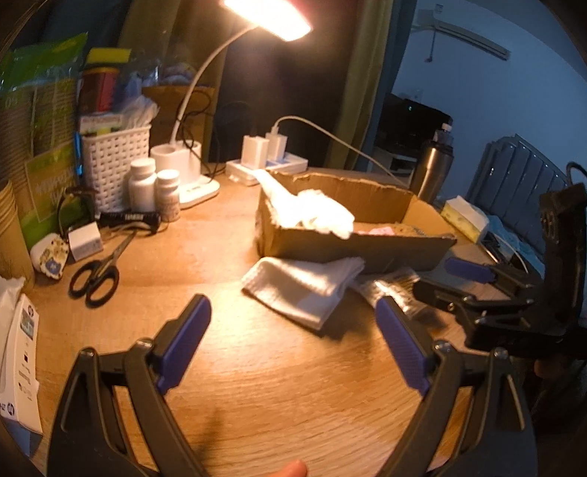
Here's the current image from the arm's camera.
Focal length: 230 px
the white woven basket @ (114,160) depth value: 205 millimeters
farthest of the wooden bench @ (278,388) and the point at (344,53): the point at (344,53)
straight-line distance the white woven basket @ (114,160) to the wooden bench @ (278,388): 300 millimeters
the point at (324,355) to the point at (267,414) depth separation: 49 millimeters
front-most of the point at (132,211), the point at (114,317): the point at (114,317)
